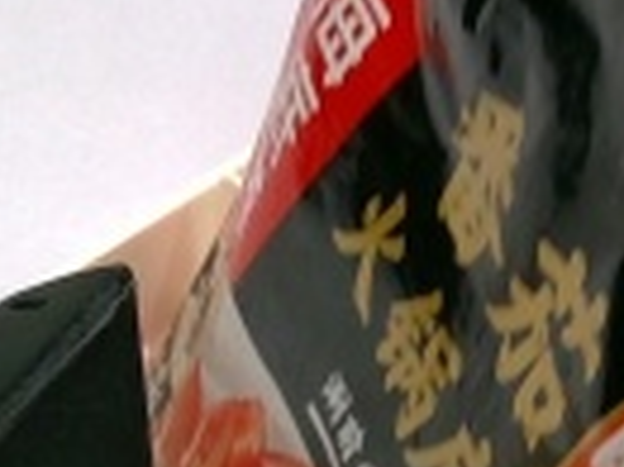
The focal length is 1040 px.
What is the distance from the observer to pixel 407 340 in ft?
0.475

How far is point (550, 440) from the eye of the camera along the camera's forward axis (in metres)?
0.112

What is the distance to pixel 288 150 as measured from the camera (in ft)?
0.570

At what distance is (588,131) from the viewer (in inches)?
4.19

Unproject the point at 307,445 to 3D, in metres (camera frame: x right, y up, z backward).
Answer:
(0.000, -0.034, -0.166)

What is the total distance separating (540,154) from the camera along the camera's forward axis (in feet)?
0.379

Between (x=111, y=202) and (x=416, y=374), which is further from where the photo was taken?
(x=111, y=202)

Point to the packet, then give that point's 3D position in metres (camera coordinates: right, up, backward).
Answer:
(531,388), at (0.026, -0.018, -0.117)

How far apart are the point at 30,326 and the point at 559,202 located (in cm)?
5.7

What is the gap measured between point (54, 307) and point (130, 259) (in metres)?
0.166

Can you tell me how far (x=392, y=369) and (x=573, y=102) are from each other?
0.177ft

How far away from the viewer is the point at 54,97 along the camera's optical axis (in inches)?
14.09

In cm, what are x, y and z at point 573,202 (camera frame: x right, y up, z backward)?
(2.9, 0.3, -10.9)

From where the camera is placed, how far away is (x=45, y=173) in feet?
1.098

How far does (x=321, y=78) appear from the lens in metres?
0.163

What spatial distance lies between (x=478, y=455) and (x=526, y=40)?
51 millimetres

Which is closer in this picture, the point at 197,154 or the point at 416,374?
the point at 416,374

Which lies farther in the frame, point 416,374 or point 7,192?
point 7,192
